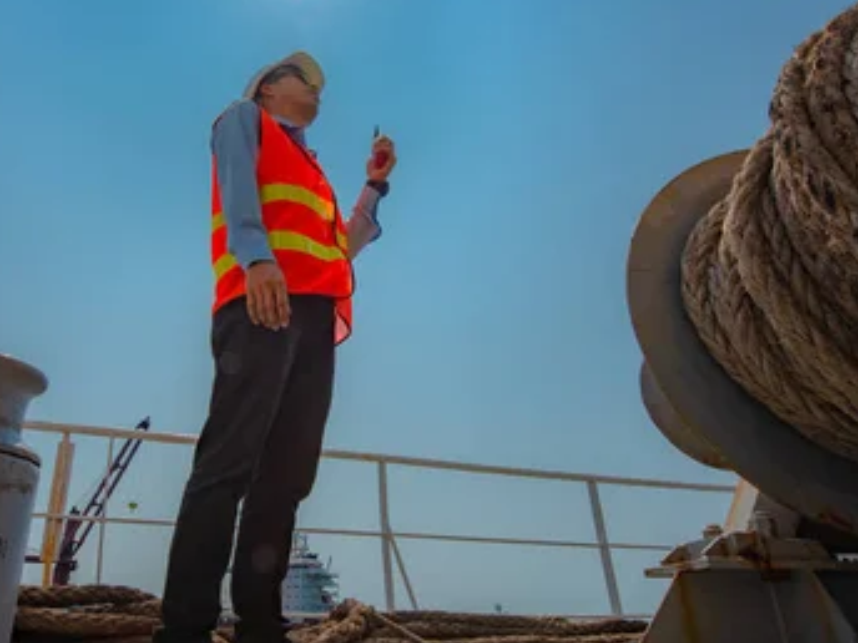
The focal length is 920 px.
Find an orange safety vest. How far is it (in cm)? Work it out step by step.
Position in the image: (290, 228)
Edges: (260, 110), (335, 342)
Apparent size = √((335 − 260)² + (342 − 110)²) = 244 px
True size ≈ 61.5 cm
Distance from the camera = focal length × true size ÷ apparent size = 920 × 61.5 ÷ 244 = 231.9 cm
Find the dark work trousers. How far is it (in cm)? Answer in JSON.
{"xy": [250, 472], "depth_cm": 205.3}
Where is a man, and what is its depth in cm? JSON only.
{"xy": [260, 402], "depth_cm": 207.9}
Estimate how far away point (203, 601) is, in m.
1.984
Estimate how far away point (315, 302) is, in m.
2.328
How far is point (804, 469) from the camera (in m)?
2.483
